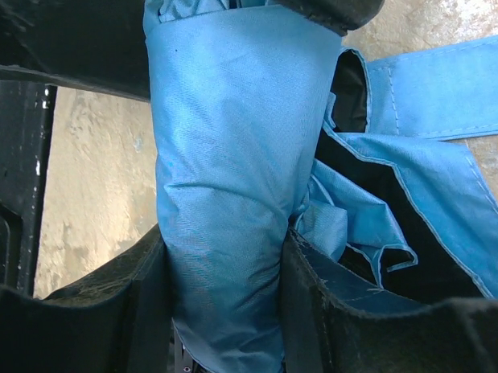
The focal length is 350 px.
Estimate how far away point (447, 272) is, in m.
0.11
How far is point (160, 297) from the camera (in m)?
0.11
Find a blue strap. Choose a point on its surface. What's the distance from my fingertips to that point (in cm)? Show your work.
Where the fingertips would meet: pixel (227, 247), depth ~ 14.8 cm
Blue strap: pixel (477, 88), depth ~ 11.3 cm
Ahead = object depth - fingertip depth = 11.3 - 14.8 = -3.5 cm
Right of the fingertips ~ 8.2 cm
Down from the fingertips ~ -5.8 cm
Distance = sqrt(ahead**2 + right**2 + down**2) = sqrt((-3.5)**2 + 8.2**2 + (-5.8)**2) = 10.6 cm
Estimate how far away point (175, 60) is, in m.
0.09
